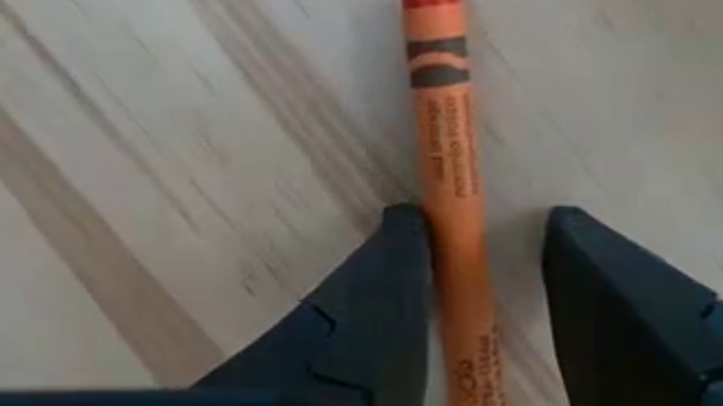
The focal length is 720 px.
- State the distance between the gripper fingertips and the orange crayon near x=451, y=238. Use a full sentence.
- Right now, the orange crayon near x=451, y=238 is 1.3 cm from the gripper tips.
